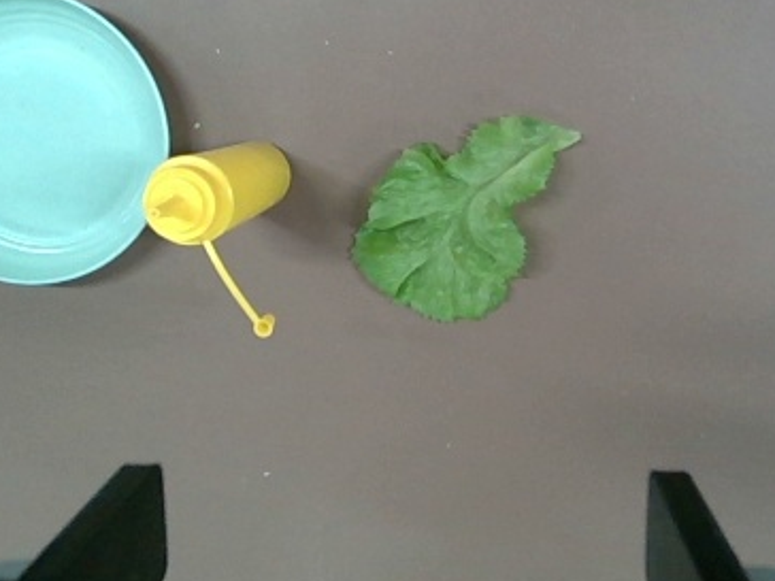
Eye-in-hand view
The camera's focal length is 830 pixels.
I need the distance between the fingertips and the leaf. I need it in inches. Reply in plain English.
Distance from the fingertips to the leaf: 15.6 inches.

